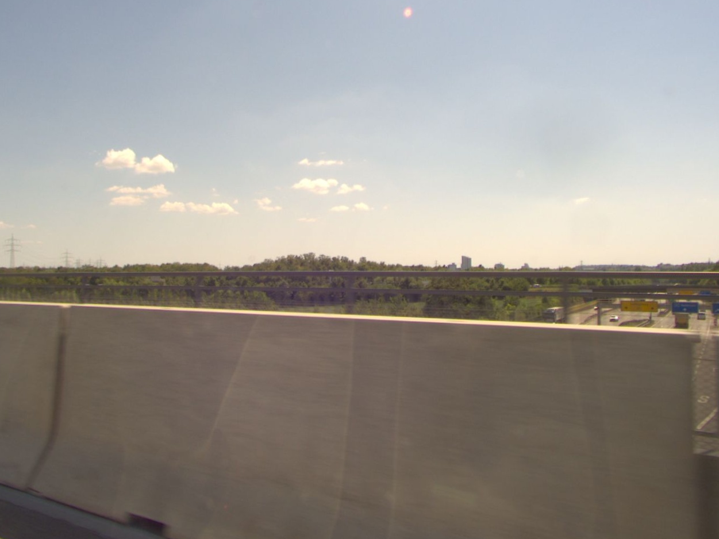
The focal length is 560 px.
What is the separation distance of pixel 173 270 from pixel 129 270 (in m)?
0.79

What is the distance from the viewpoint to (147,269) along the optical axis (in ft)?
23.6

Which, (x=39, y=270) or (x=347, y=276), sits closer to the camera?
(x=347, y=276)

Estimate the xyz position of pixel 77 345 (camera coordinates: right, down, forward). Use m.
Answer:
(-1.82, 0.47, 3.49)

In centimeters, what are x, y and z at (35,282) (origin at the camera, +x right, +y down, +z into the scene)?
(-494, 20, 821)

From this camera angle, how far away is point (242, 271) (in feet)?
21.5

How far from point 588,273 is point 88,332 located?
13.0 ft

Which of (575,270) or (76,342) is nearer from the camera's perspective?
(76,342)

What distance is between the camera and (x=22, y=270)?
8242mm

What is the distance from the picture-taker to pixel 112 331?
11.0 feet

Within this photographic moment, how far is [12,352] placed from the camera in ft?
12.3

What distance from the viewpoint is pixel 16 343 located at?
3.75 meters

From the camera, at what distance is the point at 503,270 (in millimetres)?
5312

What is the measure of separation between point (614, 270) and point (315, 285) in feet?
9.50

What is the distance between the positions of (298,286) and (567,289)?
9.04 feet

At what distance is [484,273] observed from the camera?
17.6 feet

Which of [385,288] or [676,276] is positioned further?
[385,288]

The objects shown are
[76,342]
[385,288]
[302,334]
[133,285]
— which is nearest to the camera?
[76,342]

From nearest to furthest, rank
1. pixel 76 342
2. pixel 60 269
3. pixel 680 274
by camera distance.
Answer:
1. pixel 76 342
2. pixel 680 274
3. pixel 60 269

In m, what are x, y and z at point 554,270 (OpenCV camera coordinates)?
(1.68, 0.01, 5.09)

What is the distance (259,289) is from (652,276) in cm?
390

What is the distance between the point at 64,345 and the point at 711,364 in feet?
15.4

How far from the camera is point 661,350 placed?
4.77 meters
